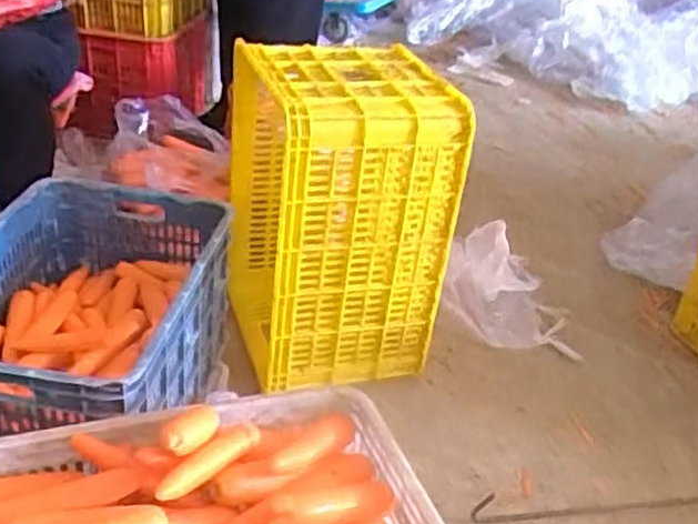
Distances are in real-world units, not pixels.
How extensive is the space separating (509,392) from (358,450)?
0.618m

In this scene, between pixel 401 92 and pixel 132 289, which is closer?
pixel 401 92

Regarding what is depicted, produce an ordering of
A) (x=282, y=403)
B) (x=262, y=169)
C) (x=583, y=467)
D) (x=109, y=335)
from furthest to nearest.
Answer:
(x=262, y=169) → (x=583, y=467) → (x=109, y=335) → (x=282, y=403)

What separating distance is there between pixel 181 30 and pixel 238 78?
782mm

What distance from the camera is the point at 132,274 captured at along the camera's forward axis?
139.5 centimetres

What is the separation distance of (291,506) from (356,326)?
0.576 m

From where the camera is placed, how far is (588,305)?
175.1 cm

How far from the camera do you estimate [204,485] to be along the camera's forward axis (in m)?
0.832

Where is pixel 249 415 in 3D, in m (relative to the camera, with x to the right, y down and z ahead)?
(-0.118, 0.182, 0.923)

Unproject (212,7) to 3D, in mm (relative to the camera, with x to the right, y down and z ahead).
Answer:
(-369, -685, 2158)

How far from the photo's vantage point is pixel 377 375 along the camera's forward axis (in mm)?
1406

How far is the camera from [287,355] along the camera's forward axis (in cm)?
132.5

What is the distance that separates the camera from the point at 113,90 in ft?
7.268

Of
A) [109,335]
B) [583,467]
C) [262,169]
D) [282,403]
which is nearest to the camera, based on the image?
[282,403]

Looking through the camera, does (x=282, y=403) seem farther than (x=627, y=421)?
No

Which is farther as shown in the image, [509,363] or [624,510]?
[509,363]

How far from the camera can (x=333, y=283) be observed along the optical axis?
1284 millimetres

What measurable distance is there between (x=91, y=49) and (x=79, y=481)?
1.498 m

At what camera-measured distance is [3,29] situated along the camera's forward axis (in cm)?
144.0

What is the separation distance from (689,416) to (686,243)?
539mm

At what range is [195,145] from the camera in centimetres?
156.0

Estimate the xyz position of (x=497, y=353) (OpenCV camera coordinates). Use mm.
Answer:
(297, 184, 1580)

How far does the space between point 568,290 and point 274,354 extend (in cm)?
77.0
